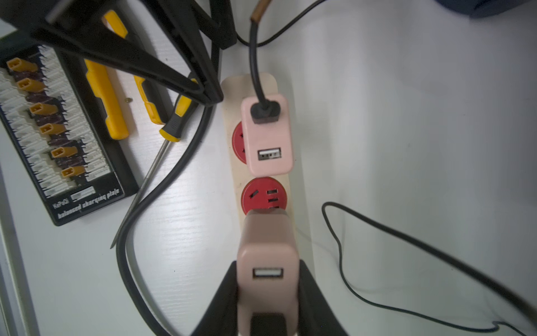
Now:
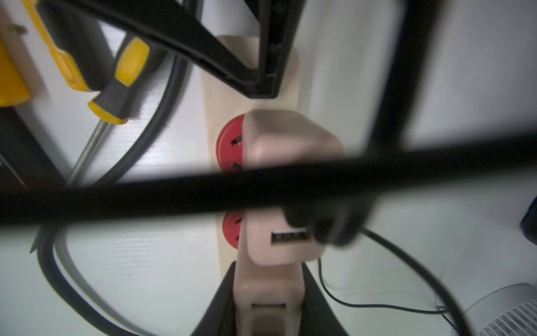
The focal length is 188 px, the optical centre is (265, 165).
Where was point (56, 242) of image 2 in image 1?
[128, 239]
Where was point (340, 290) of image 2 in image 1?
[366, 292]
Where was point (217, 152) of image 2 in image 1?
[233, 144]
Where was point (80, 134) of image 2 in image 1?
[152, 154]
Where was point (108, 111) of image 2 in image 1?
[169, 133]
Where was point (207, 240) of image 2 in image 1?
[233, 232]
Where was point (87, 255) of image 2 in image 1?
[146, 251]
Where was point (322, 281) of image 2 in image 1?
[344, 275]
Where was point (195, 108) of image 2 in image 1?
[219, 127]
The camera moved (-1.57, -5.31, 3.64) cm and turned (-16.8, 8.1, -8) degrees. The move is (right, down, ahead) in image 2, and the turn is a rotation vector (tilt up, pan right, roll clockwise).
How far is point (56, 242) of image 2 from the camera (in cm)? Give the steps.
In image 1: (128, 239)
Lens distortion: small
With the camera's turn undone = (128, 239) rotated by (16.8, -8.1, 8) degrees = (86, 163)
Parallax in y = 163 - 242 = -79 px
Pixels from centre = 163 - 165 = -2 px
Depth = (focal length * move down - pixels from centre * move ahead) / parallax = (188 * (-5.31) - (-2) * 3.64) / (-79) = (-998.28 - (-7.28)) / (-79) = -991 / (-79) = 12.5 cm
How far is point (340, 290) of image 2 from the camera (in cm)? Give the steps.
In image 1: (366, 292)
Lens distortion: small, but non-square pixels can throw off triangulation
Depth: about 19.2 cm
